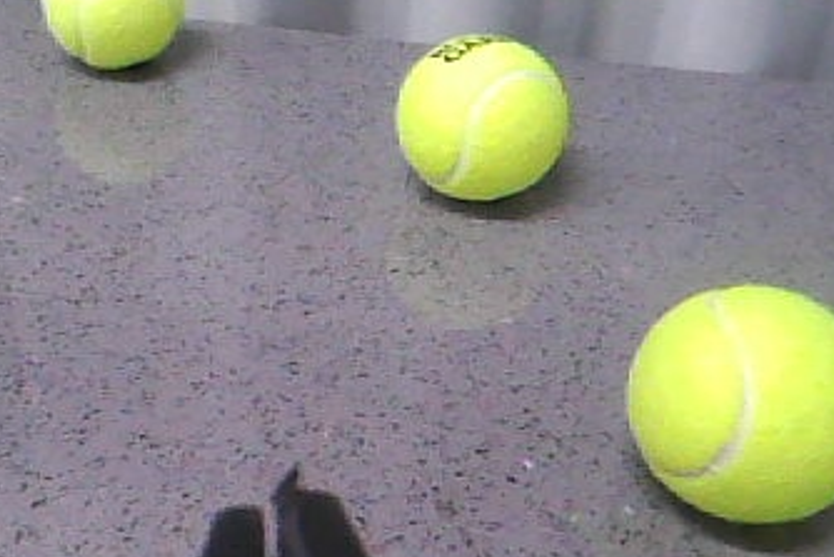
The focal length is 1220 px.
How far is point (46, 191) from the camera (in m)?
0.507
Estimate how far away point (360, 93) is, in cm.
58.7
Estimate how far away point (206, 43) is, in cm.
63.8
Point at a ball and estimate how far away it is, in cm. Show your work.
Position in the image: (755, 395)
Opposite edges: (757, 285), (757, 523)
Apparent size = 523 - 285 = 238 px
Physical size ≈ 6.5 cm
Depth = focal length * physical size / apparent size = 1220 * 6.5 / 238 = 33.3 cm
